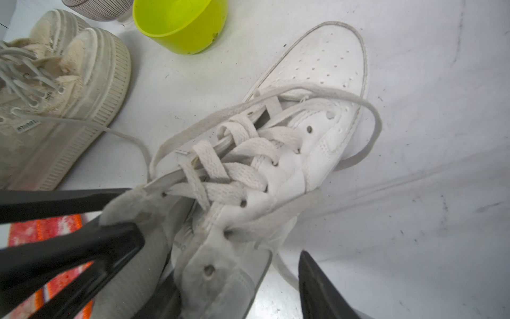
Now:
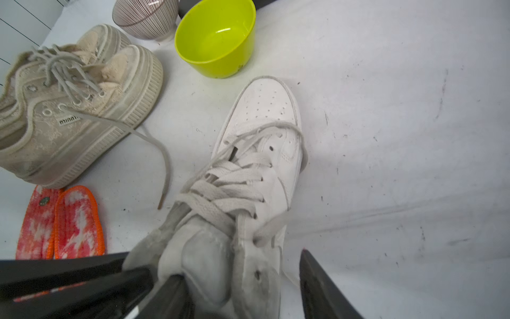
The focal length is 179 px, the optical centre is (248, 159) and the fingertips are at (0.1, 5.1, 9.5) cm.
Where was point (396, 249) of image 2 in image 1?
[413, 224]
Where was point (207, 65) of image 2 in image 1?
[173, 37]
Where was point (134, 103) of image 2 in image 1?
[100, 96]
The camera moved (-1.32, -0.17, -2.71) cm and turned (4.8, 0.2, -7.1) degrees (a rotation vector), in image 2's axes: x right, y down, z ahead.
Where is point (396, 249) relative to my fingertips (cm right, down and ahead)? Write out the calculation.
In image 1: (413, 224)
Lens distortion: small, but non-square pixels can throw off triangulation
Depth by eye ≈ 15.7 cm
Right of the camera ≈ 13.1 cm
Down from the camera ≈ 7.4 cm
Offset = (right, down, depth) - fingertips = (13.1, 7.4, 15.7) - (0.1, 5.1, 9.5) = (13.0, 2.3, 6.2) cm
Would the fingertips close on that exact spot? no
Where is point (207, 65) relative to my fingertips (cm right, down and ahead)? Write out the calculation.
In image 1: (173, 37)
Lens distortion: small
Without the rotation = (173, 37) rotated by (-4.8, -0.2, 7.1) degrees = (190, 50)
Parallax in x = 190 - 207 = -17 px
Pixels from centre = 190 - 248 = -58 px
Depth = (focal length * move right - pixels from centre * move ahead) / parallax = (179 * (-1.32) - (-58) * (-2.71)) / (-17) = (-236.28 - 157.18) / (-17) = -393.46 / (-17) = 23.1 cm
Right of the camera ≈ -5.3 cm
Down from the camera ≈ -11.4 cm
Offset = (right, down, depth) - fingertips = (-5.3, -11.4, 23.1) - (0.1, 5.1, 9.5) = (-5.4, -16.5, 13.6) cm
Would the fingertips close on that exact spot? no
